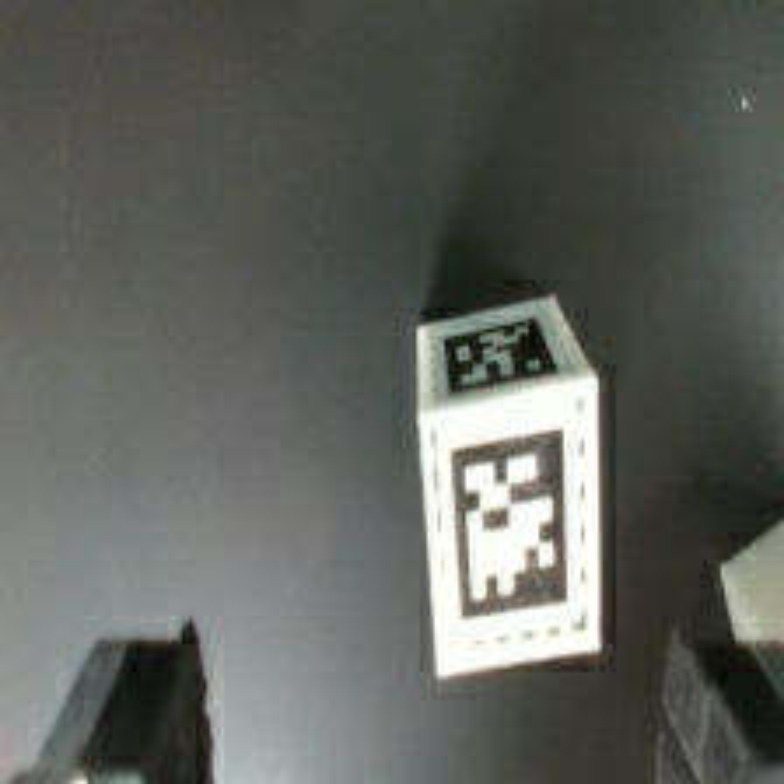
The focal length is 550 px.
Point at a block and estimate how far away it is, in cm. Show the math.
Pixel: (509, 397)
Edges: (426, 490), (597, 484)
Size in pixels = sqrt((597 - 426)**2 + (490 - 484)**2) = 171 px
Real size ~ 3.0 cm
Distance from the camera = focal length * real size / size in pixels = 550 * 3.0 / 171 = 9.6 cm
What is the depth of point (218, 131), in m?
0.116
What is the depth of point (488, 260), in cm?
12.1
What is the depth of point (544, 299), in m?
0.122
